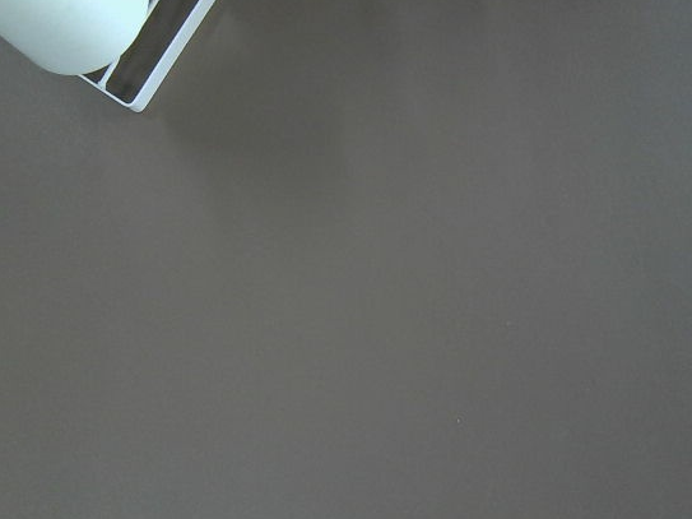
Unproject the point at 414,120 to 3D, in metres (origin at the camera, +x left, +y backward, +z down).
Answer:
(-0.042, -0.358, -0.084)

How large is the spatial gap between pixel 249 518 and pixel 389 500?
8.6cm

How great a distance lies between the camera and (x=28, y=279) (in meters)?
0.378

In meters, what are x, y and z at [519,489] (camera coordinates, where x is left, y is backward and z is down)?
(-0.101, -0.347, 0.134)

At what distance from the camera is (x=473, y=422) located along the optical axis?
351mm

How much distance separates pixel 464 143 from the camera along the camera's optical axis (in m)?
0.355

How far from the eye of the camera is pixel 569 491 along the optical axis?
345 mm

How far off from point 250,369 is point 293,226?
9.1 centimetres

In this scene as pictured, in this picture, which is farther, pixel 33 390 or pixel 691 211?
pixel 33 390

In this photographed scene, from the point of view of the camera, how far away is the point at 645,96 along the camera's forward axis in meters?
0.346

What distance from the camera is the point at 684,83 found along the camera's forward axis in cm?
34.4

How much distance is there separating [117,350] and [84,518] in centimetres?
10.7

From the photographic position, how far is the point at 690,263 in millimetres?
342

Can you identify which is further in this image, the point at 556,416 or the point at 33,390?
the point at 33,390

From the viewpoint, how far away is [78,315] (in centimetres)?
37.5

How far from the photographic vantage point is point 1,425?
0.378 m

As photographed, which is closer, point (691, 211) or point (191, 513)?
point (691, 211)

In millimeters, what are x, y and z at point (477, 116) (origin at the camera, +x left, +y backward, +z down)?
(-79, -355, -86)

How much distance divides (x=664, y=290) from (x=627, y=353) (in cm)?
4.3

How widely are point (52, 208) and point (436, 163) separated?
244mm

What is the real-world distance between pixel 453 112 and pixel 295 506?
0.256 m
